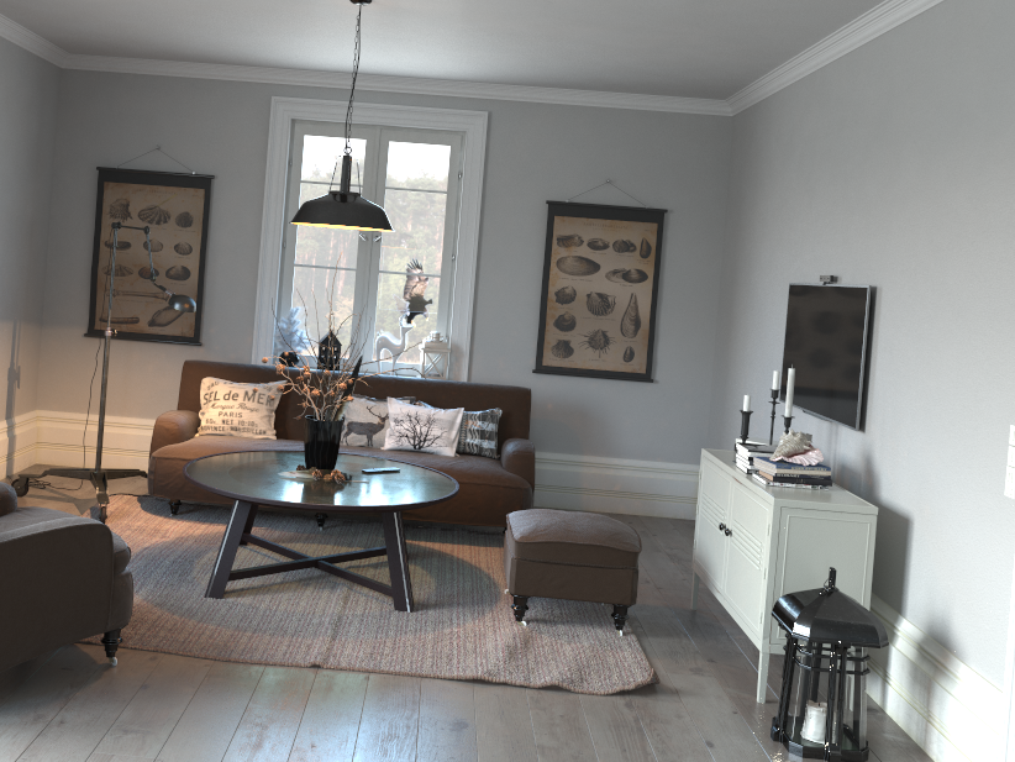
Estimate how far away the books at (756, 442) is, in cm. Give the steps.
Endpoints: (735, 439), (773, 445)
True size ≈ 17.8 cm
Size in pixels = √((773 − 735)² + (445 − 439)²) = 38 px
Focal length ≈ 1100 px
Depth = focal length × true size / size in pixels = 1100 × 17.8 / 38 = 515.3 cm
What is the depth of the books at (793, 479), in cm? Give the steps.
Endpoints: (759, 477), (832, 480)
True size ≈ 28.9 cm
Size in pixels = √((832 − 759)² + (480 − 477)²) = 73 px
Depth = focal length × true size / size in pixels = 1100 × 28.9 / 73 = 435.5 cm
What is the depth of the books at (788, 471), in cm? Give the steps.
Endpoints: (756, 469), (830, 476)
True size ≈ 29.9 cm
Size in pixels = √((830 − 756)² + (476 − 469)²) = 74 px
Depth = focal length × true size / size in pixels = 1100 × 29.9 / 74 = 444.5 cm
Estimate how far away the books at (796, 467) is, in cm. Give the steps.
Endpoints: (754, 464), (830, 473)
True size ≈ 30.9 cm
Size in pixels = √((830 − 754)² + (473 − 464)²) = 77 px
Depth = focal length × true size / size in pixels = 1100 × 30.9 / 77 = 441.4 cm
